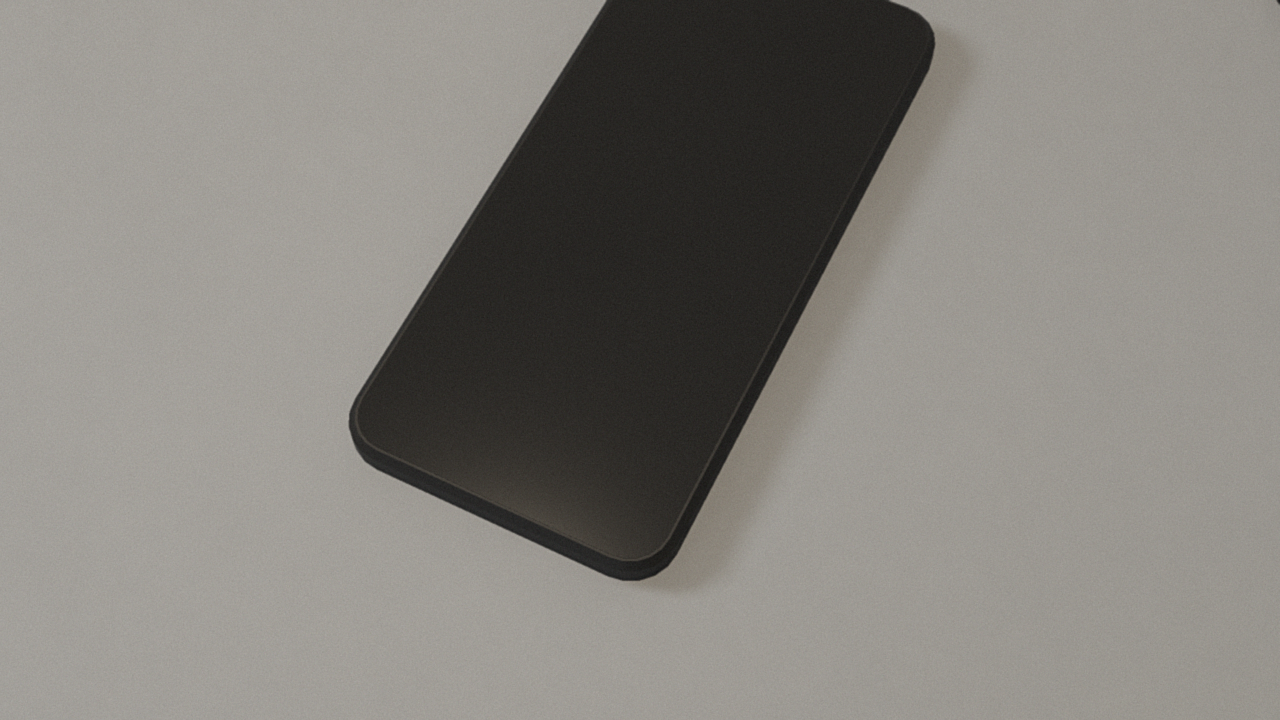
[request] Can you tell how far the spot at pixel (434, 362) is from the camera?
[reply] 36.3 centimetres
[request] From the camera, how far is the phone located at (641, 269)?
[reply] 37.1 centimetres
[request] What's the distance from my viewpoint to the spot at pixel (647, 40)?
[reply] 39.8 centimetres
